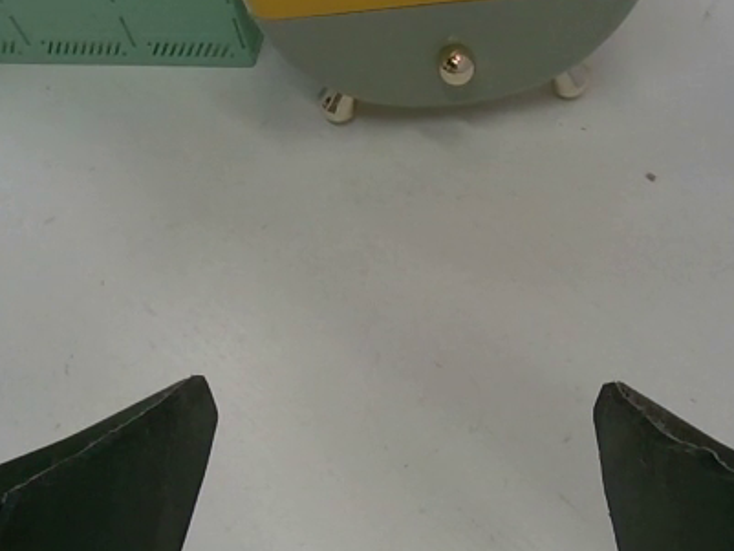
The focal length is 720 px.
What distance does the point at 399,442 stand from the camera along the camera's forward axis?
0.357 meters

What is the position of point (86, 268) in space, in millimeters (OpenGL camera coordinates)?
(-166, 4, -445)

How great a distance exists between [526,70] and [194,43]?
0.233 metres

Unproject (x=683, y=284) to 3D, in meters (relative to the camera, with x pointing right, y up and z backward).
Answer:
(0.177, -0.005, -0.386)

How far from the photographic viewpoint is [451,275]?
41.0 centimetres

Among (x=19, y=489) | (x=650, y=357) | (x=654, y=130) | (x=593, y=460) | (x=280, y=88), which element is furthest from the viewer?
(x=280, y=88)

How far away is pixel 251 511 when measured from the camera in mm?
347

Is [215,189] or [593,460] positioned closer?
[593,460]

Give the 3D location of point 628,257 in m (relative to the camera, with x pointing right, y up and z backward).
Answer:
(0.150, 0.011, -0.401)

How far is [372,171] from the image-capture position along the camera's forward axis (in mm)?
461

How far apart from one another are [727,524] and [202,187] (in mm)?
425

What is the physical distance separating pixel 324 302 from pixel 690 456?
1.051 ft

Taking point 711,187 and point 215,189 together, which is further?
point 215,189

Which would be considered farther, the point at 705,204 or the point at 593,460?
the point at 705,204

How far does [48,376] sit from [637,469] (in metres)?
0.364

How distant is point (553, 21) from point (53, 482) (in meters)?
0.384

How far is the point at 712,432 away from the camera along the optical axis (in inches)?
13.28

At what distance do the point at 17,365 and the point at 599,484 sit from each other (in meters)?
0.320

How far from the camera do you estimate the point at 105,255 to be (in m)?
0.449

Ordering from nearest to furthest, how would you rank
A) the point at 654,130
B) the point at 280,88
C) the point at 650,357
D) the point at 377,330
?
the point at 650,357
the point at 377,330
the point at 654,130
the point at 280,88

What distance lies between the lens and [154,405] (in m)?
0.129

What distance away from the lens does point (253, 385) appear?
1.268 ft

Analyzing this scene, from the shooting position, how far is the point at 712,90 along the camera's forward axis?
1.523ft
